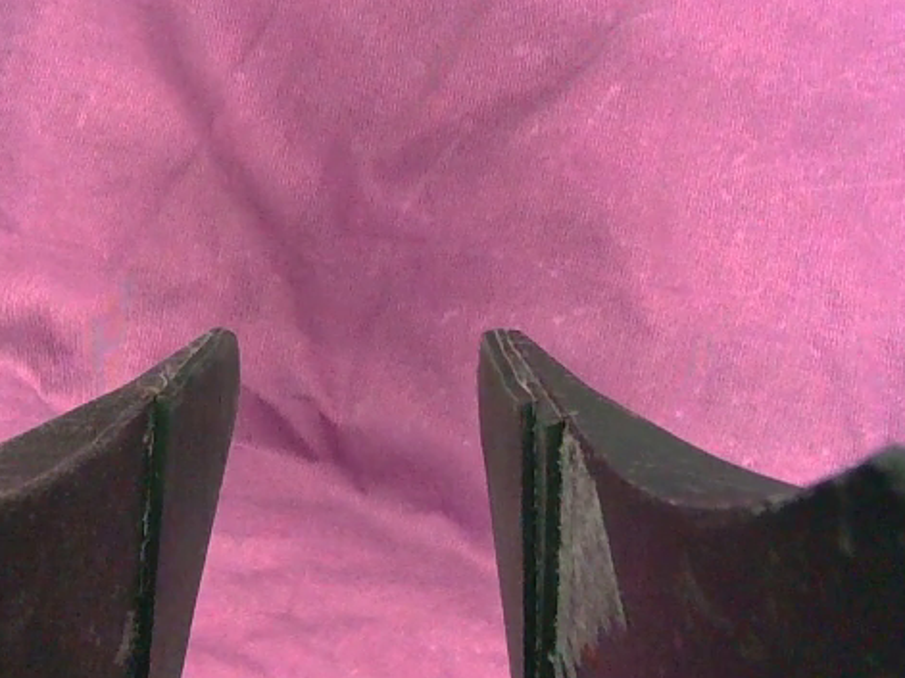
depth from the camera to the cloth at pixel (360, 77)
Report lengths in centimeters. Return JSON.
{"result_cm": 18.1}
